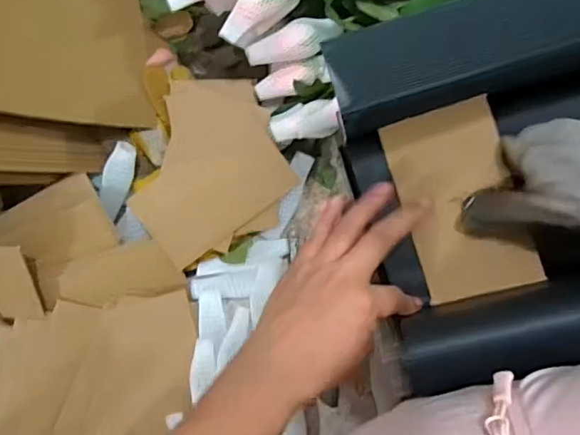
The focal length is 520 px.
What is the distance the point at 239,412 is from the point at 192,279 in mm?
189

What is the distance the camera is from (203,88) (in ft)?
1.516

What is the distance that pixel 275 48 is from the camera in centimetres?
42.2

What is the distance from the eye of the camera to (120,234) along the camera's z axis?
50.7cm

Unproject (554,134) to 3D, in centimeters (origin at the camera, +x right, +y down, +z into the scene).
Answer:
(16.7, -5.4, 32.7)

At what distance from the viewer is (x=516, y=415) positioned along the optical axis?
233 millimetres

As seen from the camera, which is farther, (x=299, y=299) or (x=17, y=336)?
(x=17, y=336)

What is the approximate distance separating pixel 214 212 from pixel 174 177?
1.92 inches

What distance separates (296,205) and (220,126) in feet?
0.341

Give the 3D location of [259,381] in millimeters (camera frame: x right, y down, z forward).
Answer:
(-19, 97, 323)

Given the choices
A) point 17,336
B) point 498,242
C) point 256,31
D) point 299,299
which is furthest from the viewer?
point 17,336

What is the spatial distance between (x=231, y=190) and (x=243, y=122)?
6.4cm

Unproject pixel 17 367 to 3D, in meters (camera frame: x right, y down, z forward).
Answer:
(-0.244, 0.131, 0.474)

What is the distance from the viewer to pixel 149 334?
0.488 m

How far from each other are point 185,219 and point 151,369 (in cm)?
14.1

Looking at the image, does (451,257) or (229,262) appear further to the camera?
(229,262)

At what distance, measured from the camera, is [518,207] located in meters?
0.338

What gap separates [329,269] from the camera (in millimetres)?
351

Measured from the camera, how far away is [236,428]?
1.040ft

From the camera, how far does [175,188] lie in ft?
1.551

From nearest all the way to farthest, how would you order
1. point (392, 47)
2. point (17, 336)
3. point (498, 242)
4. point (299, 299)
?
point (392, 47) < point (299, 299) < point (498, 242) < point (17, 336)

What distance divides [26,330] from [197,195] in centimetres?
19.2

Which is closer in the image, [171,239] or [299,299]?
[299,299]
